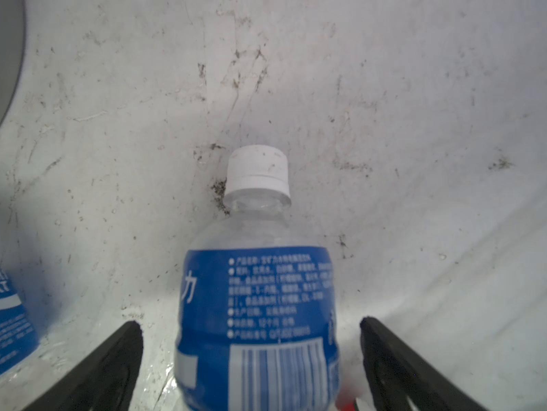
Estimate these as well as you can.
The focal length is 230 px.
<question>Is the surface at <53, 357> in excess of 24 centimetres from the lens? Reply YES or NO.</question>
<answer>NO</answer>
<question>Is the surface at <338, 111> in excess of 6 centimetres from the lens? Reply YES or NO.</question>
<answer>YES</answer>
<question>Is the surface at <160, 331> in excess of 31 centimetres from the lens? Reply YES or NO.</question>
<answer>NO</answer>
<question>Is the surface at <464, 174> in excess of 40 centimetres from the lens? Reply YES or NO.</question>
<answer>NO</answer>
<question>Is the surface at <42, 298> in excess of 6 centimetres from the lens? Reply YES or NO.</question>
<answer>YES</answer>
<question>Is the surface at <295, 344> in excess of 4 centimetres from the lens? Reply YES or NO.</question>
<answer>YES</answer>
